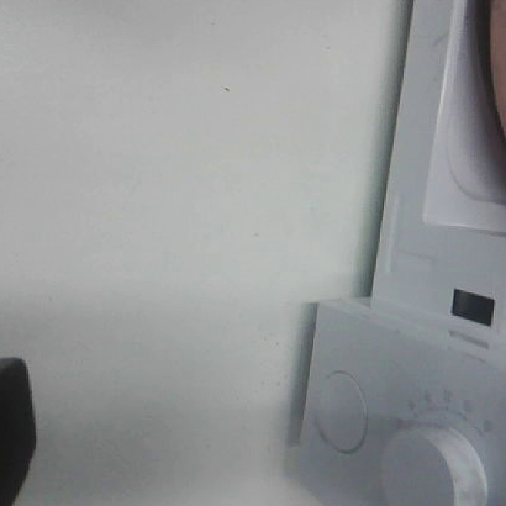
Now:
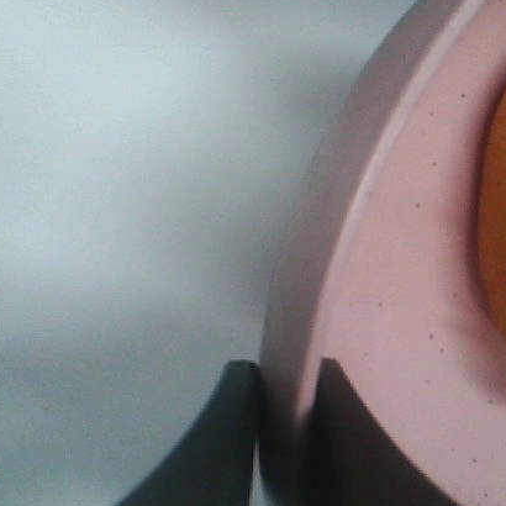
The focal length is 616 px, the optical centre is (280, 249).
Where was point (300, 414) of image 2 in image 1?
moved
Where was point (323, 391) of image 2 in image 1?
on the gripper
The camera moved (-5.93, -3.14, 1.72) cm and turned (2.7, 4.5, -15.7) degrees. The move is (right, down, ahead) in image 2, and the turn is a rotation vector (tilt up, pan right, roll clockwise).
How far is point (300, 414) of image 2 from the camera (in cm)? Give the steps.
Match in image 1: it moved, so can't triangulate
Estimated depth ≈ 9.6 cm
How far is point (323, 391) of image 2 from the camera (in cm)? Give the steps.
Match in image 1: it moves with the camera, so can't triangulate
Estimated depth ≈ 10.3 cm
